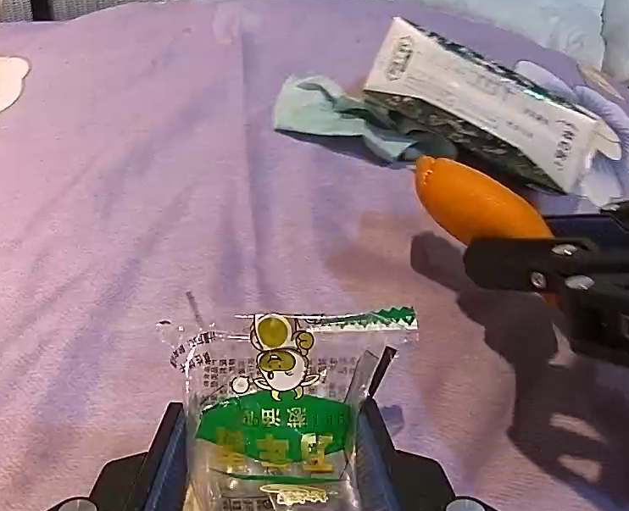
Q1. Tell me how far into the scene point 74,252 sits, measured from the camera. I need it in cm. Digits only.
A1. 20.1

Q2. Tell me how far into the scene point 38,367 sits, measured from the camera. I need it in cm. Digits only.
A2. 16.1

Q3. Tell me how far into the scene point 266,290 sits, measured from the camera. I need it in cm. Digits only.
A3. 20.1

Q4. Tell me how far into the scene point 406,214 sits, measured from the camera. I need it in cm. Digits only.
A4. 24.5

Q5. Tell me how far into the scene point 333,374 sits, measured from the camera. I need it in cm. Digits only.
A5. 12.4

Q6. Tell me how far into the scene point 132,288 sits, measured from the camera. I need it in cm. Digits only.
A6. 19.3

